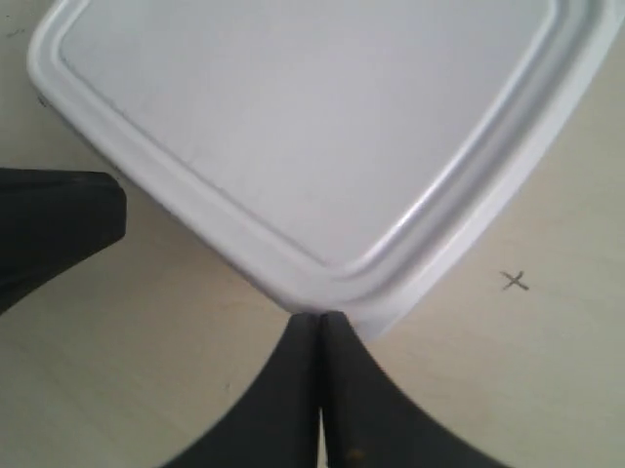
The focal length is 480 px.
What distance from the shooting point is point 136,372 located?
21.1 cm

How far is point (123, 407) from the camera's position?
0.208 metres

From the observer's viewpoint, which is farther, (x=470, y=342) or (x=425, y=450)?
(x=470, y=342)

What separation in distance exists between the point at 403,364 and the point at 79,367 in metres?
0.146

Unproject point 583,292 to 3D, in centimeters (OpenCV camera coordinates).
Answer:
(9.5, 2.7, 16.9)

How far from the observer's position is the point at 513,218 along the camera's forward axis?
18.3 cm

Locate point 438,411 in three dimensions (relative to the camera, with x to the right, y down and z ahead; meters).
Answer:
(0.045, 0.070, 0.172)

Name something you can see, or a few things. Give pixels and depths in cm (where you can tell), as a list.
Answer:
- container (312,128)
- small pencilled cross (515,281): 17.7 cm

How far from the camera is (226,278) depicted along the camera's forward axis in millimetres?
212

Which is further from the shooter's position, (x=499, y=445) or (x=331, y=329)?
(x=499, y=445)

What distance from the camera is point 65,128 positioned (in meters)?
0.264

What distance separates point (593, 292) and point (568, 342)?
20 mm

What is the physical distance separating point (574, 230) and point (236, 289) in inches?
5.29

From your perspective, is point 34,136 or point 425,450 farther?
point 34,136

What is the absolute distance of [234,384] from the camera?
196 millimetres

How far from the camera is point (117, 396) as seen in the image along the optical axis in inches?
8.29

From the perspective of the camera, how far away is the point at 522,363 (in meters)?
0.168

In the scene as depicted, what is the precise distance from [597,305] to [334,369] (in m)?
0.122
